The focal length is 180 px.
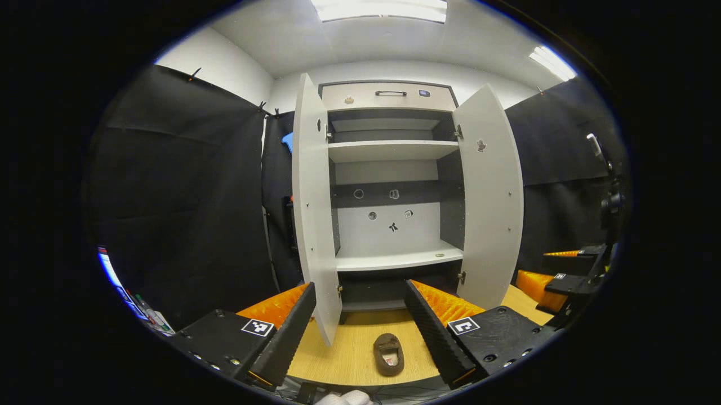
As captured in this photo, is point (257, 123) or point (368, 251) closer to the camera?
point (368, 251)

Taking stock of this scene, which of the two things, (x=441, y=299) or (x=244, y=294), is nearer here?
(x=441, y=299)

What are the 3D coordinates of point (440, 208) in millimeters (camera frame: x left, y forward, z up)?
(-378, 806, -18)

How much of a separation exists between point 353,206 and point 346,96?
53.8cm

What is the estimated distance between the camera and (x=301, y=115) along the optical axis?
0.975ft

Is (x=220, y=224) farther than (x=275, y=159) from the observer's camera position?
No

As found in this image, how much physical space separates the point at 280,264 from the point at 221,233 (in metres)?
0.552

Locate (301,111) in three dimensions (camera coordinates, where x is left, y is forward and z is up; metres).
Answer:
(0.119, 0.299, 0.213)

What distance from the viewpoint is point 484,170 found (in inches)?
16.83

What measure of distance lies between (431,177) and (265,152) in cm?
106.3

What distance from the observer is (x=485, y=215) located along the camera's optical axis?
1.404ft

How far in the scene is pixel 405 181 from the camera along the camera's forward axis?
83.3 centimetres

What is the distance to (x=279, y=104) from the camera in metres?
1.391

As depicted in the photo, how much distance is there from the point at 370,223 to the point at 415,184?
301 millimetres

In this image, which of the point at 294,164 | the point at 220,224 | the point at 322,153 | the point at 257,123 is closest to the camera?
the point at 294,164

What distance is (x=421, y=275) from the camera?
2.458 feet

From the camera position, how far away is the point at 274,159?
107.9 centimetres

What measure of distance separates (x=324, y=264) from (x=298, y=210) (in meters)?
0.191

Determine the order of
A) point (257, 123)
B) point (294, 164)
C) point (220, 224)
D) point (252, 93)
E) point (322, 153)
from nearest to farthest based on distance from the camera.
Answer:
point (294, 164), point (322, 153), point (220, 224), point (257, 123), point (252, 93)

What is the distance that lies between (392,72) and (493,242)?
2.055 m

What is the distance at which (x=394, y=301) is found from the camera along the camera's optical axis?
0.559 m

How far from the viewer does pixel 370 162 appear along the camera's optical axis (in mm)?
831

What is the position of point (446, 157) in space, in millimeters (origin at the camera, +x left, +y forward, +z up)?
(-376, 703, 240)
